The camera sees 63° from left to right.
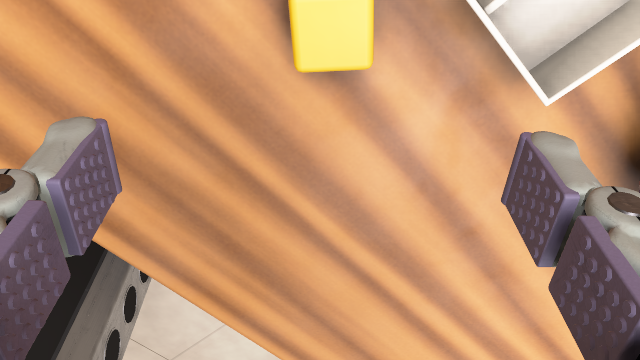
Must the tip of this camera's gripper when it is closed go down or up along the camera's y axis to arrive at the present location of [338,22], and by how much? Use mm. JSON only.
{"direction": "up", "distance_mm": 61}

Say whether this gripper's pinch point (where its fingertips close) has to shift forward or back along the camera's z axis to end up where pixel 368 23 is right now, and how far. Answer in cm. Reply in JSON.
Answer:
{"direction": "forward", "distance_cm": 8.0}

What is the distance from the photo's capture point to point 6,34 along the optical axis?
25.2 centimetres

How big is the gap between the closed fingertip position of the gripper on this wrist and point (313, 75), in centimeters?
13.3

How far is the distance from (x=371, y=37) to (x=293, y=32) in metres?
0.034

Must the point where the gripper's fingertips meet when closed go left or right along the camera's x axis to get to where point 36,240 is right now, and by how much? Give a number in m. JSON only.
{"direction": "left", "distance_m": 0.054}

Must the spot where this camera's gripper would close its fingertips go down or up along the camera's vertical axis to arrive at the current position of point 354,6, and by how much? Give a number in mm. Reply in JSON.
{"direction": "up", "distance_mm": 66}

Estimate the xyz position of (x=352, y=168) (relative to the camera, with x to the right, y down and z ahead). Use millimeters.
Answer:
(19, -7, 297)

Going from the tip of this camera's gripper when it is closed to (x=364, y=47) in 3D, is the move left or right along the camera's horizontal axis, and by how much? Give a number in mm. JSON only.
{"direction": "right", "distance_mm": 21}

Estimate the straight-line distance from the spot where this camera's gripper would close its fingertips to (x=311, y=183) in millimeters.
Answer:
164

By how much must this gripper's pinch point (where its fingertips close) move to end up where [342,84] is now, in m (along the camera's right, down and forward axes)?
(0.013, -0.044, 0.127)

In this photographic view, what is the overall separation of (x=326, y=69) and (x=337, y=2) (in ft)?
0.099

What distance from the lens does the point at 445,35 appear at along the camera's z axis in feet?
0.823

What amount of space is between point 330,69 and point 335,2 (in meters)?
0.030

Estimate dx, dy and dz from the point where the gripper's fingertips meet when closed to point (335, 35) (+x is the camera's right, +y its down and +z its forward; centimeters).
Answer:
(0.8, -5.6, 8.3)

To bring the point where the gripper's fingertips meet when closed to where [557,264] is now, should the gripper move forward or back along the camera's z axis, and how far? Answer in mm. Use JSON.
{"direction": "back", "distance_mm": 25}

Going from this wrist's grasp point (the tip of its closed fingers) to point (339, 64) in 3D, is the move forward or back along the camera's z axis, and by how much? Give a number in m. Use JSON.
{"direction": "forward", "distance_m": 0.090}

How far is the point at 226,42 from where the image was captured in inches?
9.99

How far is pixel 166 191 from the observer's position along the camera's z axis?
1.010 feet

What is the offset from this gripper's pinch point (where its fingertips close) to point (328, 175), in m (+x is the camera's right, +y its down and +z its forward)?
(0.006, 0.003, 0.160)
